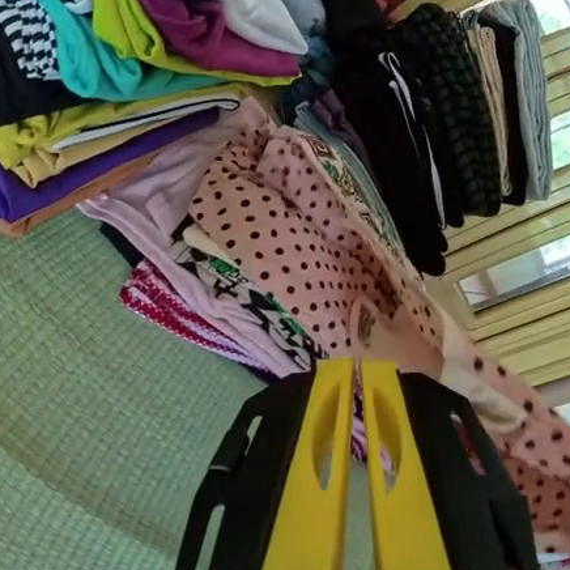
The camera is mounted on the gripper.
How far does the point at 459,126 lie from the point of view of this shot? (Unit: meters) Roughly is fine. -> 0.79 m
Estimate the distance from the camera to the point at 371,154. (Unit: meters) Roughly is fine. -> 0.87 m
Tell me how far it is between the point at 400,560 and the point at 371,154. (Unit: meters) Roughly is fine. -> 0.92 m
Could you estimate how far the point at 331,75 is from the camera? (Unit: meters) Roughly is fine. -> 0.82 m
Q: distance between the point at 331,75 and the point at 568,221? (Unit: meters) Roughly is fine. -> 1.10 m
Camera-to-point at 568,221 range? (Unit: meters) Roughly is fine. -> 1.20 m
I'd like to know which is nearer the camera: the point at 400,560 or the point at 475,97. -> the point at 400,560
